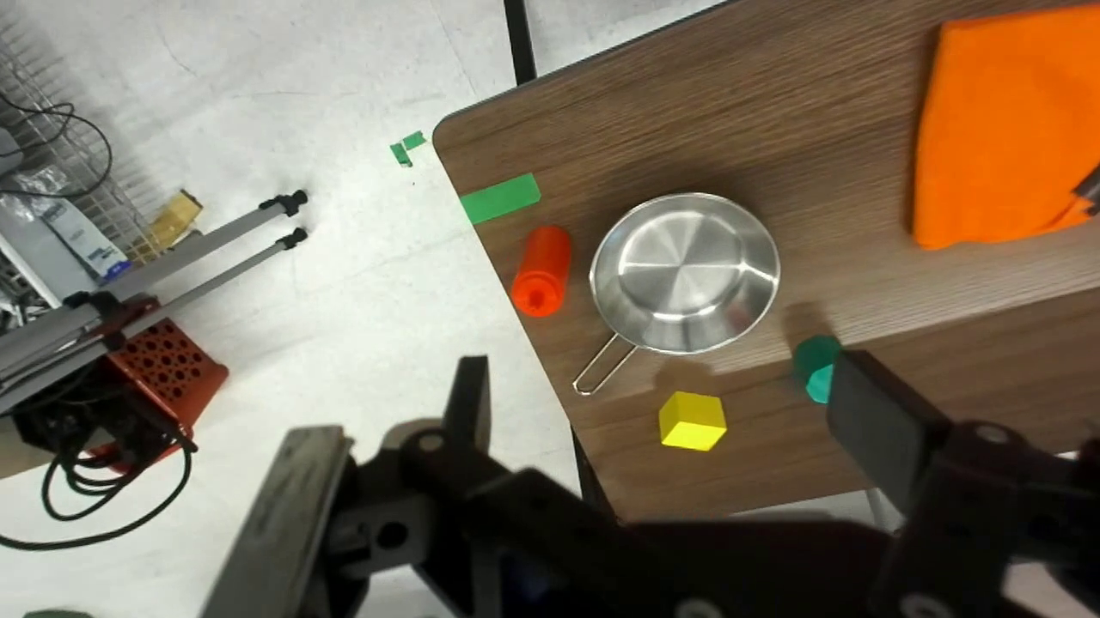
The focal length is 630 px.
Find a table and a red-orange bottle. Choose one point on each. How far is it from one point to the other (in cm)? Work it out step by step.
Table: at (825, 112), depth ≈ 42.0 cm
Red-orange bottle: at (543, 268), depth ≈ 41.0 cm
Offset in the image plane ≈ 21.4 cm
Depth offset = 42.0 − 41.0 = 1.0 cm
Distance = √(offset in the image plane² + depth offset²) = √(21.4² + 1.0²) = 21.4 cm
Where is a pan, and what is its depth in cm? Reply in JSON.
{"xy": [684, 274], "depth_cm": 49.0}
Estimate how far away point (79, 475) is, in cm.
151.5
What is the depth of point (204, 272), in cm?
135.8
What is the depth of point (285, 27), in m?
1.10
